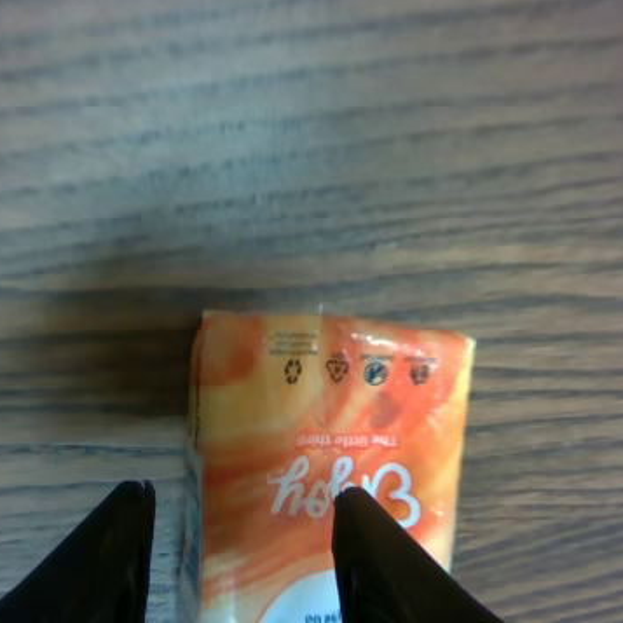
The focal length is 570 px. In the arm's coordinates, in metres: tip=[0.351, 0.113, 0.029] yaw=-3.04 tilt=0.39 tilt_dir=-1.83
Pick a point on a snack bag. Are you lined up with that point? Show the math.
Snack bag: at (328, 395)
Spot straight below the gripper: (240, 495)
Offset right in the image ≈ 0.016 m
Offset up in the image ≈ 0.018 m
Image right, in the arm's axes = (cos(yaw), sin(yaw)) = (cos(-3.04), sin(-3.04)) = (-0.995, -0.101)
Image up, in the arm's axes = (-sin(yaw), cos(yaw)) = (0.101, -0.995)
Move = offset right × image right + offset up × image up = 0.016 × (-0.995, -0.101) + 0.018 × (0.101, -0.995) = (-0.014, -0.020) m
New position = tip + move = (0.351, 0.113) + (-0.014, -0.020) = (0.337, 0.093) m
Length of the move = √((-0.014)² + (-0.020)²) = 0.024 m
Lined up (within 0.02 m)? 0.024 ≥ 0.02, so no
